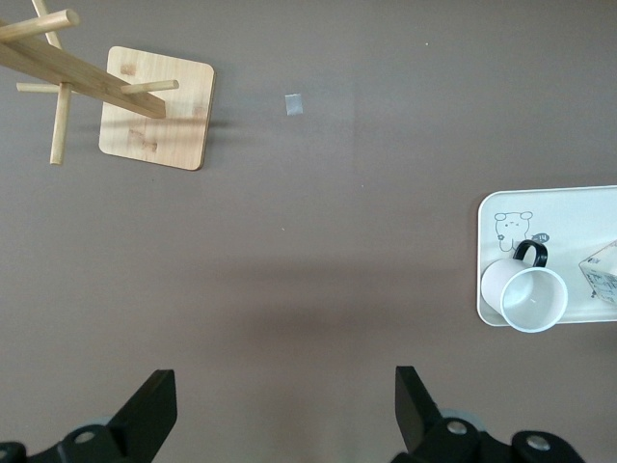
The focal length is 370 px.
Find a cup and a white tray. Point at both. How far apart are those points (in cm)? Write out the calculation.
Cup: at (527, 293), depth ≈ 59.1 cm
White tray: at (576, 217), depth ≈ 58.6 cm
Gap across the image ≈ 14.3 cm
Depth gap = 59.1 − 58.6 = 0.5 cm
Distance = √(gap across the image² + depth gap²) = √(14.3² + 0.5²) = 14.3 cm
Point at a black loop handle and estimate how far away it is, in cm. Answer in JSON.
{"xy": [541, 259], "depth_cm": 52.5}
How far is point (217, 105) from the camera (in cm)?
57.1
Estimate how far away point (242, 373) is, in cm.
63.3
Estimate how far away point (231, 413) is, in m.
0.645
